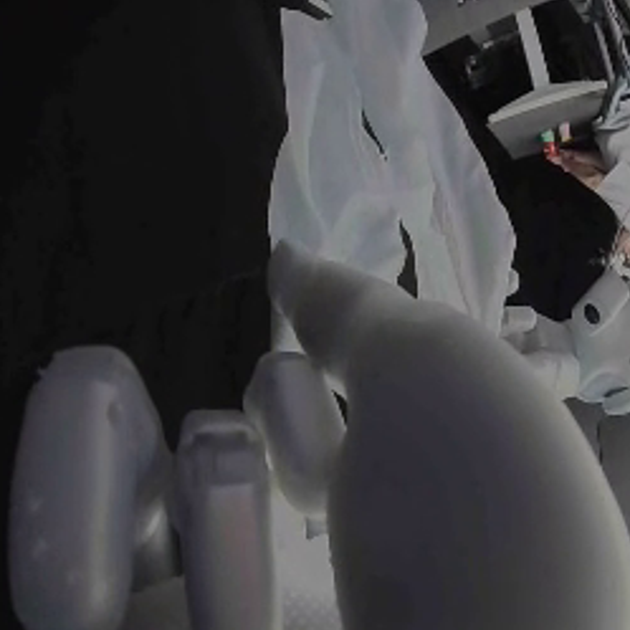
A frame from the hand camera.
Relative to the surface at <117, 127>, how far back does the surface at <613, 431> sit (millimetres)?
1001 mm

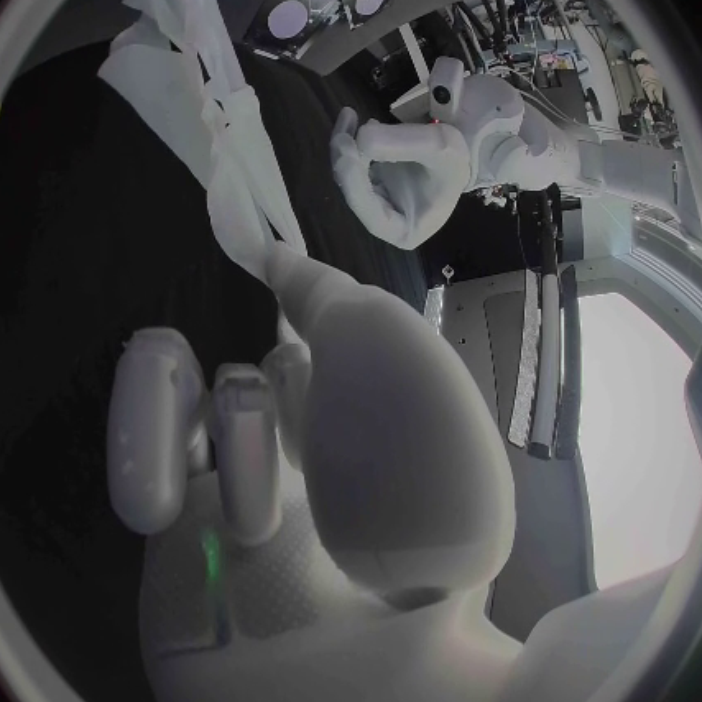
Relative to the surface at <227, 349>, how far back does the surface at <498, 268> sit (millimetres)?
1648 mm

